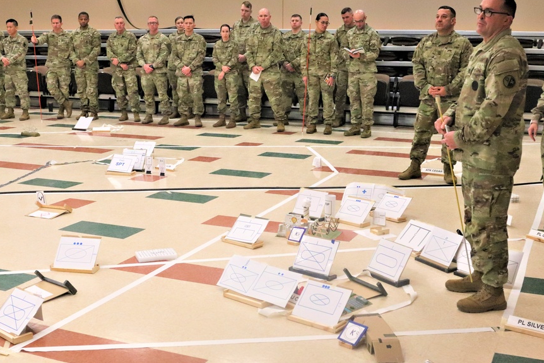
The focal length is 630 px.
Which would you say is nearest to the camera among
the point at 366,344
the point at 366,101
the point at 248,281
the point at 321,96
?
the point at 366,344

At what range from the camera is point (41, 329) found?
3008 millimetres

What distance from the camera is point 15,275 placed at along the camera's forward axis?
3714 millimetres

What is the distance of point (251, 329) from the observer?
3.04 meters

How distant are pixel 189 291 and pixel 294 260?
78 centimetres

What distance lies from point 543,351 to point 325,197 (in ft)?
7.36

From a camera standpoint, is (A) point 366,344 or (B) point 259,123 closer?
(A) point 366,344

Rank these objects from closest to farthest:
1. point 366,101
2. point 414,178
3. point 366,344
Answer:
point 366,344, point 414,178, point 366,101

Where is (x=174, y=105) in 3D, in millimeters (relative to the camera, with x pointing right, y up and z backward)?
(-1760, 1378, -11297)

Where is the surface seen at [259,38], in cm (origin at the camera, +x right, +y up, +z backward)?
(-20, 223, -975)

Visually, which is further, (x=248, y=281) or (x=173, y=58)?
(x=173, y=58)

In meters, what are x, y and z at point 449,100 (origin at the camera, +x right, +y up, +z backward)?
(1.70, 0.78, -6.04)

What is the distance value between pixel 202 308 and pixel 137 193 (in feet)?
9.03

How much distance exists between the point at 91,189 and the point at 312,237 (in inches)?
118

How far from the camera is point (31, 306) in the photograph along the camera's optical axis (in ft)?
9.52

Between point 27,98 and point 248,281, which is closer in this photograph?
point 248,281

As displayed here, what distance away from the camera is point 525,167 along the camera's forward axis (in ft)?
23.9

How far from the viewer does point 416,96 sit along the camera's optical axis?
35.5 ft

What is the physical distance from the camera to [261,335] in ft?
9.75

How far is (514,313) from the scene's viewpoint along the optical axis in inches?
129

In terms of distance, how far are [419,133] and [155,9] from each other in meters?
9.84

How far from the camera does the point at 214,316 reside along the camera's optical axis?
10.4 ft

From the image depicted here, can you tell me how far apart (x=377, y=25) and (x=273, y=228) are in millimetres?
9165
